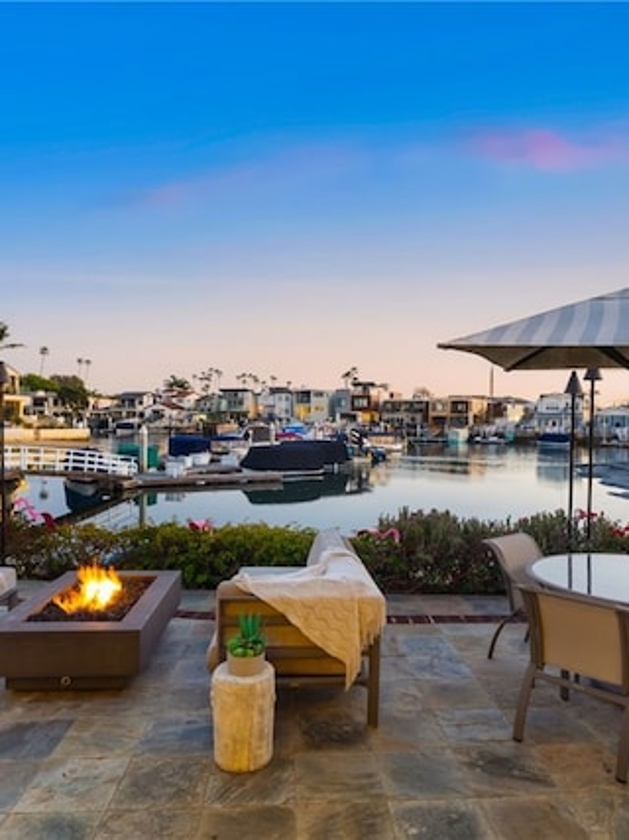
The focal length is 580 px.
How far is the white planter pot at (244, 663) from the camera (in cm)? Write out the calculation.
Edges: (226, 666), (268, 664)
Actual span ≈ 16.9 cm
Span in the image = sqrt((268 - 226)^2 + (666 - 664)^2) = 42 px
Distance from the camera = focal length * actual span / span in the image = 580 * 16.9 / 42 = 233.4 cm
